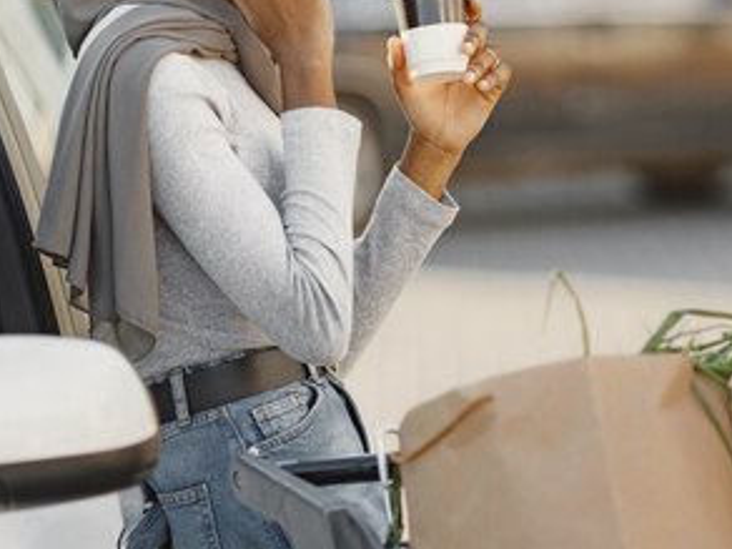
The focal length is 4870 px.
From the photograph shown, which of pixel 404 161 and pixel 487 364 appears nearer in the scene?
pixel 404 161

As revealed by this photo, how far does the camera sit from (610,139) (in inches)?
968

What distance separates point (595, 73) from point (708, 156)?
3.13ft

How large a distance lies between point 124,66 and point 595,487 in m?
1.49

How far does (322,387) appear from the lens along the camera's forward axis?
560 centimetres

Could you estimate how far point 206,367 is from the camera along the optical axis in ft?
17.8

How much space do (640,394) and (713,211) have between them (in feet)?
71.9

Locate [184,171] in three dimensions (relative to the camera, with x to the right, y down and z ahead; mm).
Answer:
(-195, -110, 5222)

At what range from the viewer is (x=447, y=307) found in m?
20.0

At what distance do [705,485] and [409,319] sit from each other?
15353 mm

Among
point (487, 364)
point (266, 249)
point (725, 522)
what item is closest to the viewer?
point (725, 522)

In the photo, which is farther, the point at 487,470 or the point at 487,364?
the point at 487,364

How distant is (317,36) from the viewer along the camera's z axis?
5.40 metres

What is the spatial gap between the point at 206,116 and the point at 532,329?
13557 mm

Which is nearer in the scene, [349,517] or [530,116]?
[349,517]

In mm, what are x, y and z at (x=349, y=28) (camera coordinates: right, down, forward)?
(-78, -1186, 23495)

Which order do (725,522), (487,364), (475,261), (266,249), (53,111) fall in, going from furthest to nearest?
(475,261)
(487,364)
(53,111)
(266,249)
(725,522)

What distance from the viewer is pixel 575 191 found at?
27725mm

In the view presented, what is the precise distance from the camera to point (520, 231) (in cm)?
2468

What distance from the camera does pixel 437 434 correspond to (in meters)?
4.06

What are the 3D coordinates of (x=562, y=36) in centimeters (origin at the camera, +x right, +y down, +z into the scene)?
(98, -118, 2421)

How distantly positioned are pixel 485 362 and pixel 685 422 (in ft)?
43.9

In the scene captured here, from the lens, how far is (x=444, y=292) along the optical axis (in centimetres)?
2085
